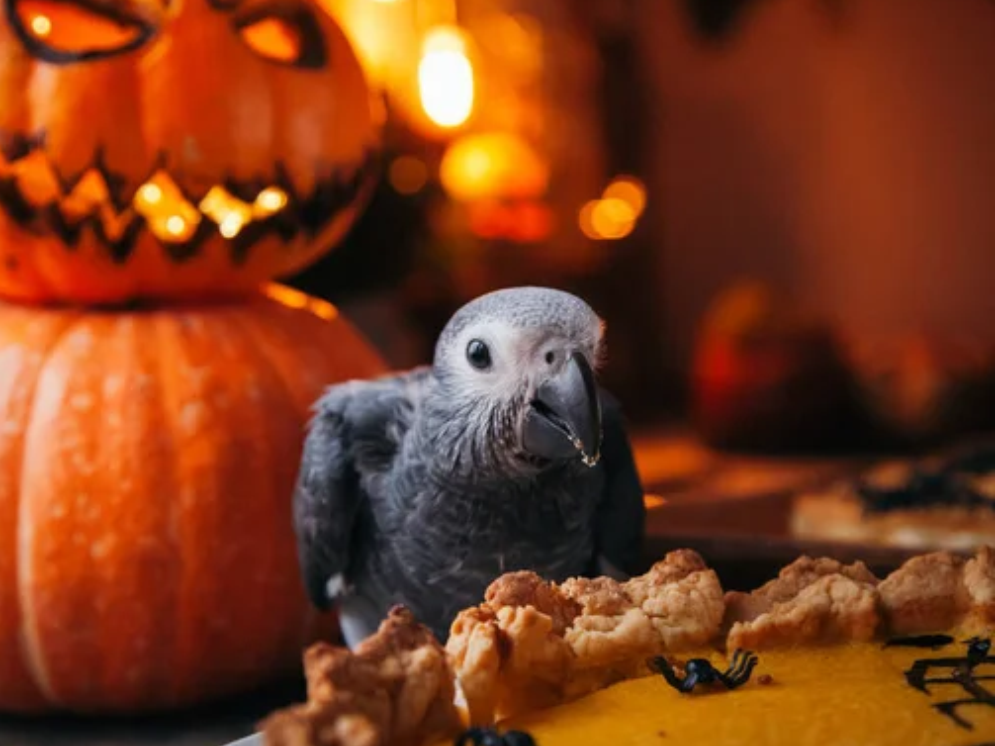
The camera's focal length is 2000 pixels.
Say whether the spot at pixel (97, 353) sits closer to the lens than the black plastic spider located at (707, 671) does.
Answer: no
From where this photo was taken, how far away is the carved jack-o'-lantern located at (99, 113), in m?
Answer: ~0.759 meters
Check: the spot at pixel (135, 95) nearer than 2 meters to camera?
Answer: yes
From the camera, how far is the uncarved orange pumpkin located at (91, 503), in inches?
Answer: ~29.4 inches
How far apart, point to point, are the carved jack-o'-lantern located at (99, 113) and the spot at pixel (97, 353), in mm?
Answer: ~91 millimeters
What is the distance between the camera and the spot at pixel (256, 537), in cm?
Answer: ~76.4 centimeters
